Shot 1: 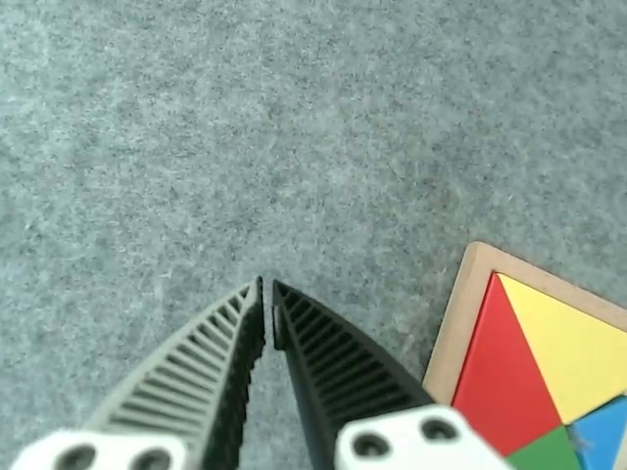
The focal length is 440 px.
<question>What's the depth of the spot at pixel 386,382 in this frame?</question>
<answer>about 8.6 cm</answer>
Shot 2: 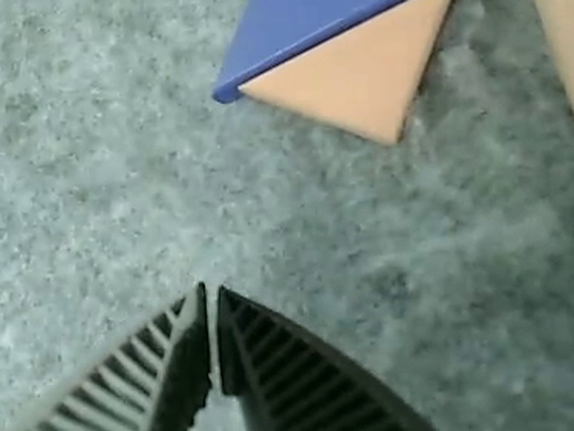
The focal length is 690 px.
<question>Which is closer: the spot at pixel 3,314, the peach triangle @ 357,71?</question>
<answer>the peach triangle @ 357,71</answer>
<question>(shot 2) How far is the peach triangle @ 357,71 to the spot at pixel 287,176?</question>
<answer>about 2.7 cm</answer>
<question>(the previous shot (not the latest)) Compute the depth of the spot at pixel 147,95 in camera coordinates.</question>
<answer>about 19.7 cm</answer>
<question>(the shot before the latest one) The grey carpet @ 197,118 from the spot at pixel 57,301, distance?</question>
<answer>about 9.5 cm</answer>
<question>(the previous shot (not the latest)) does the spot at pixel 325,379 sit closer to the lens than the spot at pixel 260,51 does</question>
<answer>yes</answer>
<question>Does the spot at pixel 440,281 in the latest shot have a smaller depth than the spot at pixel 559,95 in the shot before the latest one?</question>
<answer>yes</answer>
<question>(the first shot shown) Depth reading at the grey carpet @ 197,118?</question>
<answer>about 19.8 cm</answer>
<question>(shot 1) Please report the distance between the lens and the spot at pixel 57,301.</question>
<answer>about 17.2 cm</answer>
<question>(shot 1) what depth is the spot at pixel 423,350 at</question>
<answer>about 18.8 cm</answer>
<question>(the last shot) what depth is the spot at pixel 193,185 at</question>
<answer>about 15.6 cm</answer>
